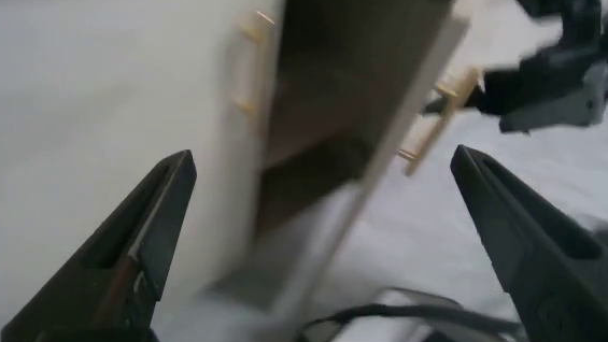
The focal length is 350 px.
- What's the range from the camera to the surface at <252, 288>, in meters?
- I'd estimate 0.864 m.
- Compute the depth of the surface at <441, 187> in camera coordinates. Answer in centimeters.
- Approximately 121.8 cm.
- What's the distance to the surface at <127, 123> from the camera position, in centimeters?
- Approximately 30.4 cm.
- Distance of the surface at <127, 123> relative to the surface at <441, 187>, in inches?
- approx 43.9 in
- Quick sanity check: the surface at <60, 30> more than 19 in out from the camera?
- no
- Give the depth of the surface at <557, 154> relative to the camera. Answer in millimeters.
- The camera is 1441 mm from the surface at <557, 154>.
